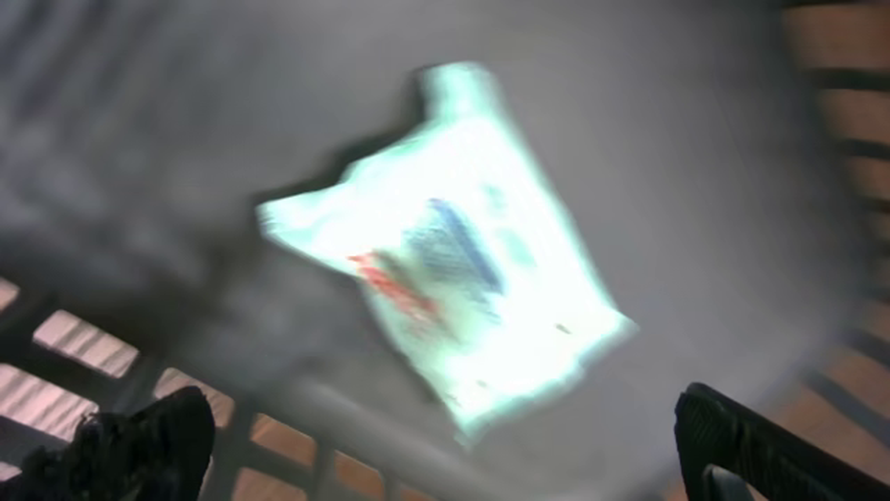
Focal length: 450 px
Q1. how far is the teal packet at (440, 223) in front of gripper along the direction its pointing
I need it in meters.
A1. approximately 0.086 meters

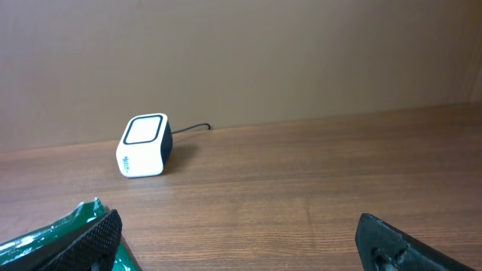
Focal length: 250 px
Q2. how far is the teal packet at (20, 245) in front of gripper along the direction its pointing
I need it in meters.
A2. approximately 0.167 meters

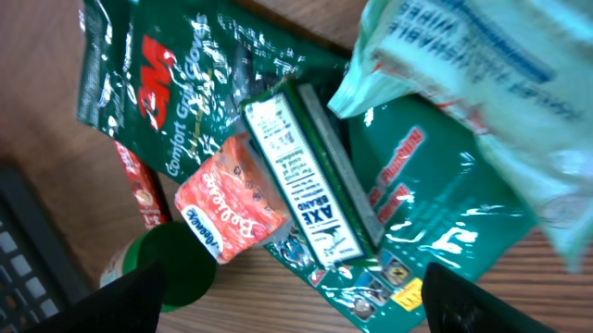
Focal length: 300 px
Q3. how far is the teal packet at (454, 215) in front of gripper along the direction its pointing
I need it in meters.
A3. approximately 0.044 meters

